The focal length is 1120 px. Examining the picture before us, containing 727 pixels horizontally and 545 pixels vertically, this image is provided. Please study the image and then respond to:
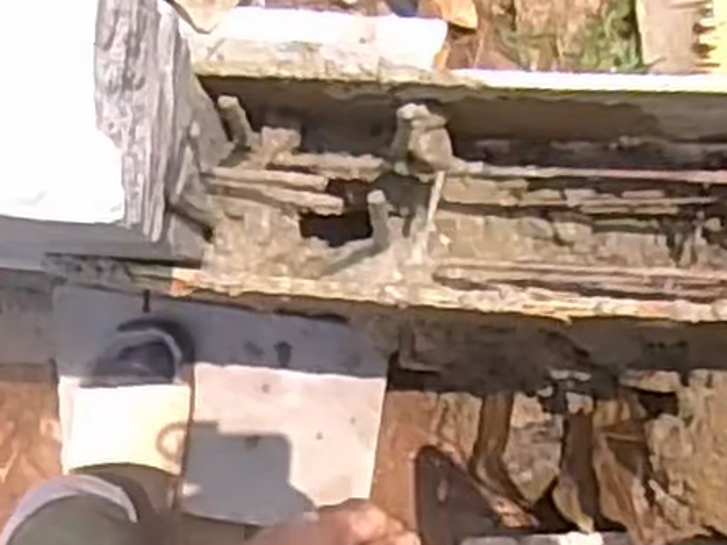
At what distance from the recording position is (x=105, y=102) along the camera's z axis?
360mm

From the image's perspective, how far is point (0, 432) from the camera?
1169 millimetres

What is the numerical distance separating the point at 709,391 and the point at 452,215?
8.55 inches

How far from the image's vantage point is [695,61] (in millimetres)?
1341

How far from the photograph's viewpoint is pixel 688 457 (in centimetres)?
81.2

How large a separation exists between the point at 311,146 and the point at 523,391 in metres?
0.413

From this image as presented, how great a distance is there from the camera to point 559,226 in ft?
2.590

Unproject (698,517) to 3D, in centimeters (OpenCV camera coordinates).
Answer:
(24.2, 18.0, 83.8)

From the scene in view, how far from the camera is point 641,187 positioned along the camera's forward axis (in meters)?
0.789

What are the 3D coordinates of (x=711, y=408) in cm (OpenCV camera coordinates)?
(24.0, 9.5, 79.9)

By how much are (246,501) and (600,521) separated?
12.48 inches

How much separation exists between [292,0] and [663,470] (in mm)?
796

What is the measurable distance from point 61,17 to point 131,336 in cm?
68.8

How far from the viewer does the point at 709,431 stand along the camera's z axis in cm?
80.2

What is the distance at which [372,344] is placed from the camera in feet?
3.383

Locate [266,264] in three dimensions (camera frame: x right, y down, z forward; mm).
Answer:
(-58, -5, 648)

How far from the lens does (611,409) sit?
0.923 meters
